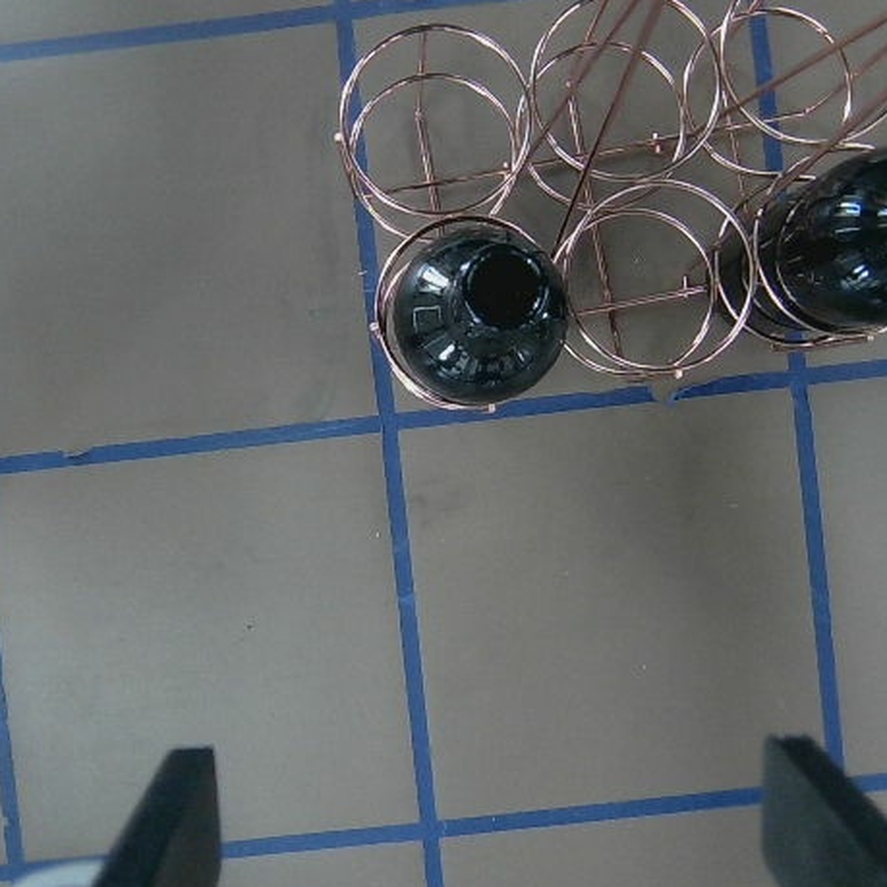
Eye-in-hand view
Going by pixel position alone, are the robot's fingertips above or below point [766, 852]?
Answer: In the camera image, the robot's fingertips are above point [766, 852].
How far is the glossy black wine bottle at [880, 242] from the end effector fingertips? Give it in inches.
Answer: 10.9 inches from the fingertips.
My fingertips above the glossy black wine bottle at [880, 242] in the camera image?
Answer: No.
